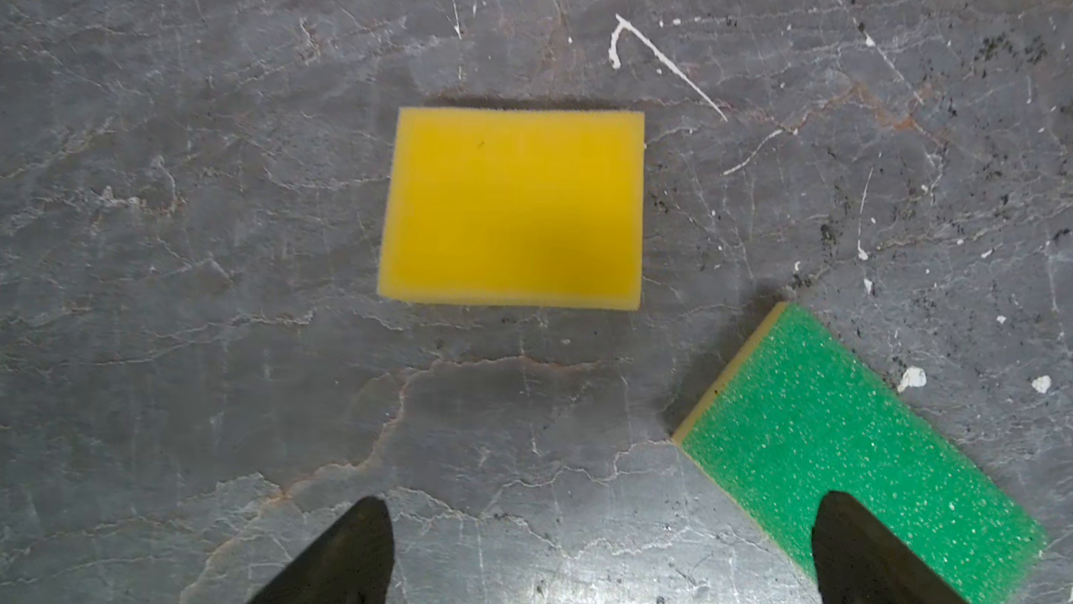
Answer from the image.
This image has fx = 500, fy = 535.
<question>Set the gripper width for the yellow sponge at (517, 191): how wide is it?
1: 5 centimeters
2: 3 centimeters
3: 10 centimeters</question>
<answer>3</answer>
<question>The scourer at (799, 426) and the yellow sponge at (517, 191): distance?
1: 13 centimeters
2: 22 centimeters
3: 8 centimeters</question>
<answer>1</answer>
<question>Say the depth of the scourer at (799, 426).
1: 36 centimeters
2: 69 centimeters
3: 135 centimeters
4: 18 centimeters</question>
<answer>4</answer>
